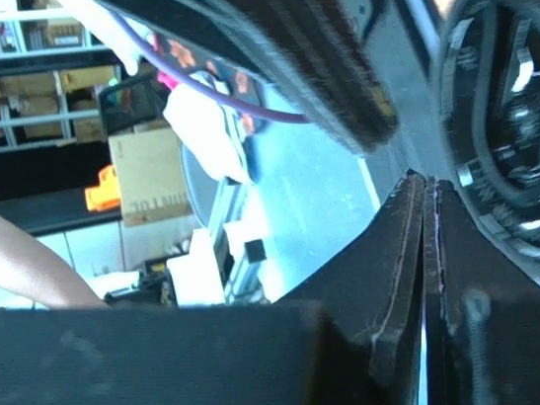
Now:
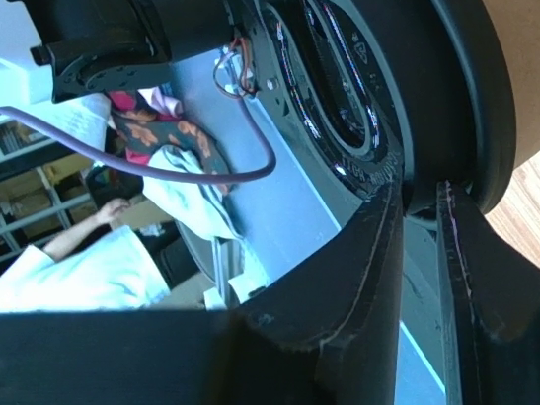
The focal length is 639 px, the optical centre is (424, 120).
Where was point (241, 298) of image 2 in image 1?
[234, 248]
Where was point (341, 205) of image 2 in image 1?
[383, 170]
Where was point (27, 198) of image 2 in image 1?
[36, 98]
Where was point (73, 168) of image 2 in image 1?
[88, 81]
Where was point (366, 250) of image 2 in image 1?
on the gripper
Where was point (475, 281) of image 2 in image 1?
on the gripper
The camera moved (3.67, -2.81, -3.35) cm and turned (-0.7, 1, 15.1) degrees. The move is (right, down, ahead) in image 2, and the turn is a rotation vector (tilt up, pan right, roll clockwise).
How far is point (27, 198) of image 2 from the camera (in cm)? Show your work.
Same point in image 1: (36, 98)
Lens distortion: small
Without the rotation = (36, 98) rotated by (0.7, -1, -15.1) degrees = (28, 194)
Disparity in y = 194 - 198 = -4 px, too small to triangulate
Depth ≈ 423.2 cm
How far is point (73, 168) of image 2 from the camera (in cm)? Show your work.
Same point in image 1: (88, 81)
Lens distortion: small
Without the rotation = (88, 81) rotated by (0.7, -1, -15.1) degrees = (74, 164)
Disparity in y = 164 - 168 = -4 px, too small to triangulate
Depth ≈ 431.8 cm
